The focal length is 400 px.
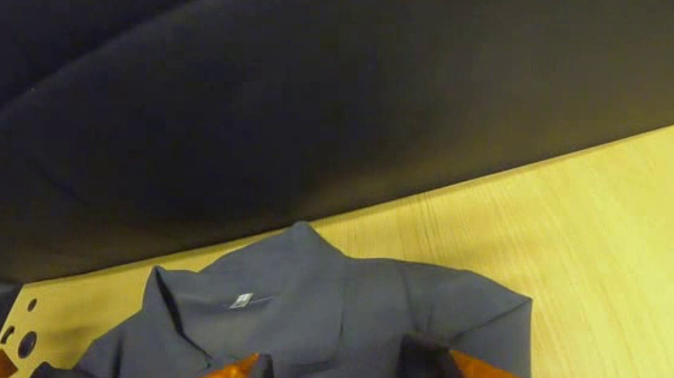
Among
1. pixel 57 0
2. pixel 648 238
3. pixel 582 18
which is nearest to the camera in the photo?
pixel 57 0

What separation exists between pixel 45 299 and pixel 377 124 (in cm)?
51.8

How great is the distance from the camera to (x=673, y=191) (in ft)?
0.708

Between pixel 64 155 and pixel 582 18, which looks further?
pixel 64 155

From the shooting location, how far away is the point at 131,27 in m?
0.150

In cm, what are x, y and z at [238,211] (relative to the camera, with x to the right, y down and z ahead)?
(-7.8, 2.0, 29.8)

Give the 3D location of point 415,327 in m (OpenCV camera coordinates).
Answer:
(0.047, 0.095, 0.217)

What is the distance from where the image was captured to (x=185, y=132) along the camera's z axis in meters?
0.218

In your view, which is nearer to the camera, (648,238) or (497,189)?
(648,238)

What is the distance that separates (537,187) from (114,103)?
302 millimetres

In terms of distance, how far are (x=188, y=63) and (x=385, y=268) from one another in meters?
0.191

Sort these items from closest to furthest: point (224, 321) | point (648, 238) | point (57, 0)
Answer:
point (57, 0)
point (648, 238)
point (224, 321)

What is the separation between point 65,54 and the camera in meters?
0.152

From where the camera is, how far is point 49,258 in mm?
351

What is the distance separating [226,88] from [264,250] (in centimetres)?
16.5

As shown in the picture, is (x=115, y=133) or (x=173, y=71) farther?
(x=115, y=133)

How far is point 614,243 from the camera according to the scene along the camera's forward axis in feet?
0.697

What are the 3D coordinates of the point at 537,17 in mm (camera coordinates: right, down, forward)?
(107, -105, 168)

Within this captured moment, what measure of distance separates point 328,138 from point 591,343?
21.5 cm

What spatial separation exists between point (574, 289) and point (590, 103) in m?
0.147

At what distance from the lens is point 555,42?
182 millimetres

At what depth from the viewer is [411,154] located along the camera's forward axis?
25.9 cm

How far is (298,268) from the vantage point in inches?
11.16
